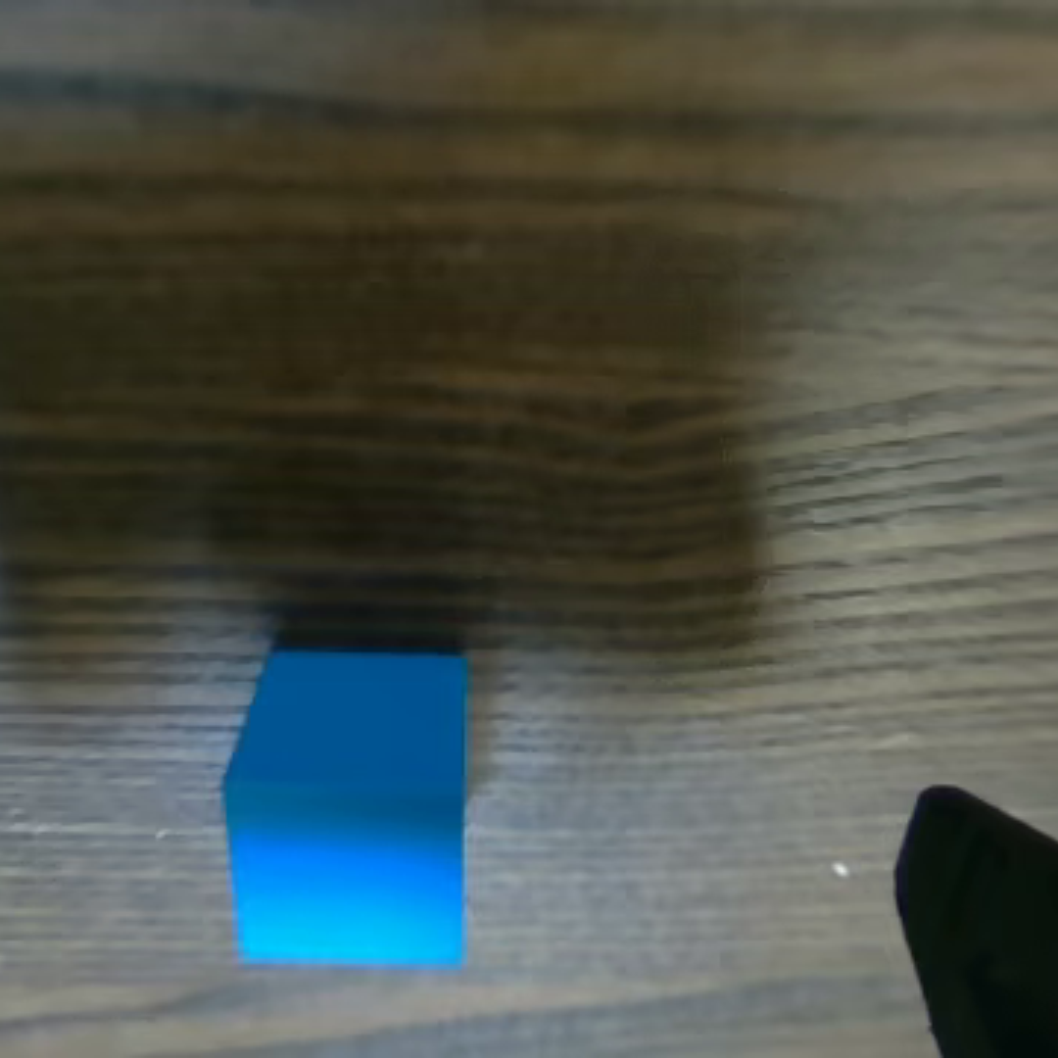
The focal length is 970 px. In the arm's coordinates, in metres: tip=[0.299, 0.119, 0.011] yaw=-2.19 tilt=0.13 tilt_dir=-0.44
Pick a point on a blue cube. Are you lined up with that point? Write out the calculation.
Blue cube: pixel (351, 809)
Spot straight below the gripper: (437, 825)
Error right in the image: about -0.008 m
Error up in the image: about 0.001 m
Image right, in the arm's axes = (cos(yaw), sin(yaw)) = (cos(-2.19), sin(-2.19)) = (-0.580, -0.814)
Image up, in the arm's axes = (-sin(yaw), cos(yaw)) = (0.814, -0.580)
Move = error right * image right + error up * image up = -0.008 * (-0.580, -0.814) + 0.001 * (0.814, -0.580) = (0.005, 0.006) m
Goal = tip + move = (0.299, 0.119) + (0.005, 0.006) = (0.304, 0.125) m
Distance to move = sqrt(0.005^2 + 0.006^2) = 0.008 m
Lined up (within 0.02 m)? 0.008 < 0.02, so yes
